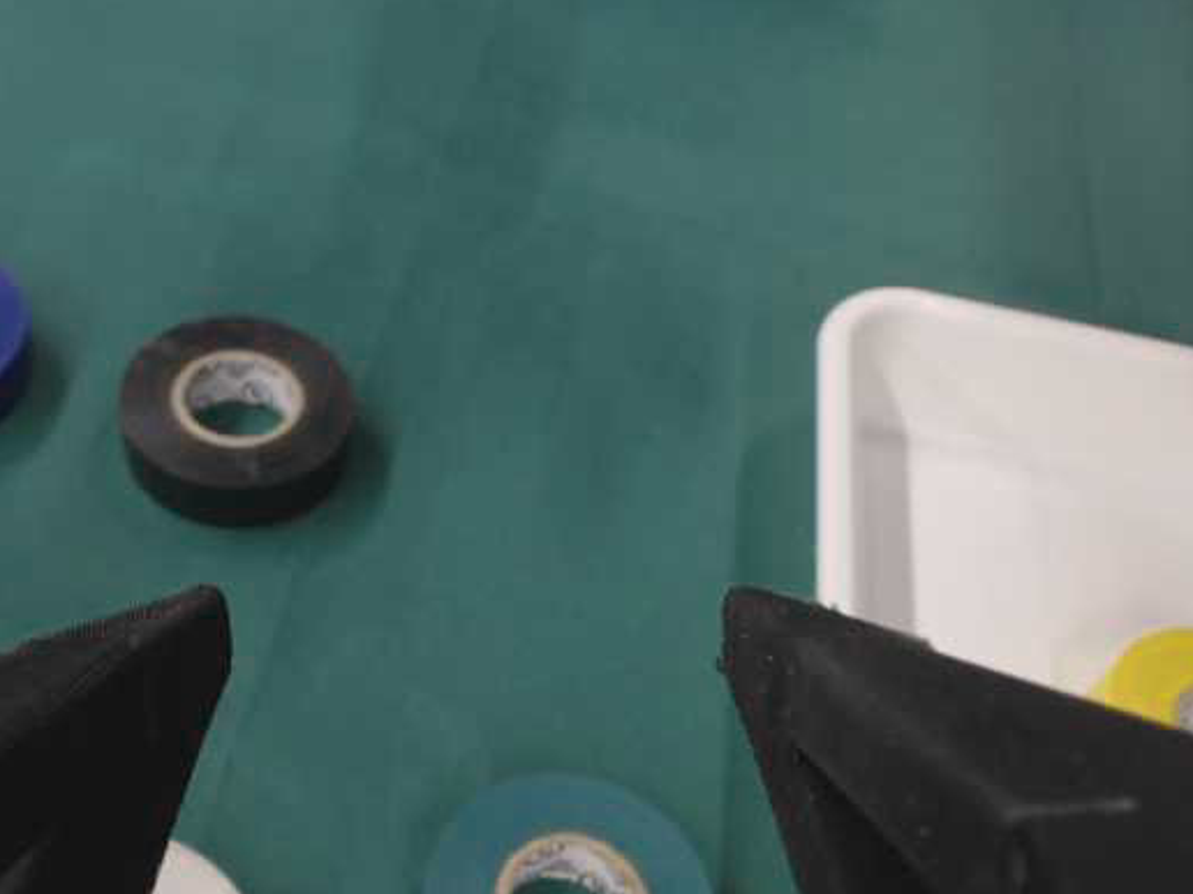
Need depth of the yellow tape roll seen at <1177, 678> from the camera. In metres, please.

0.410

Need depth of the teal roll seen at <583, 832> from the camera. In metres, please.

0.361

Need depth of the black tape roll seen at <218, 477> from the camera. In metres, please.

0.401

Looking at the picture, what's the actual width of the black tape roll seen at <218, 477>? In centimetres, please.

6.3

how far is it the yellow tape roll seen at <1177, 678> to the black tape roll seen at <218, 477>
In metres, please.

0.267

